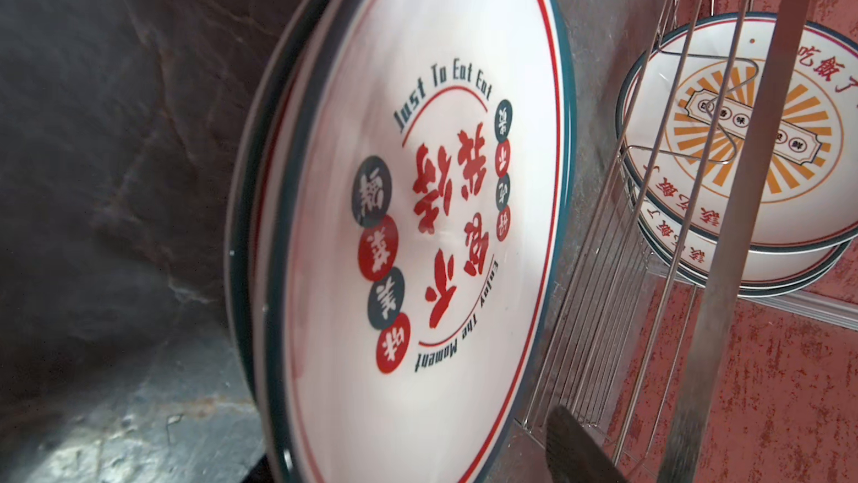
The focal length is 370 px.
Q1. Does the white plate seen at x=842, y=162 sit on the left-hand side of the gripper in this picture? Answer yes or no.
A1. No

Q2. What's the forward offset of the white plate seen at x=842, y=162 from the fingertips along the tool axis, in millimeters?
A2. 182 mm

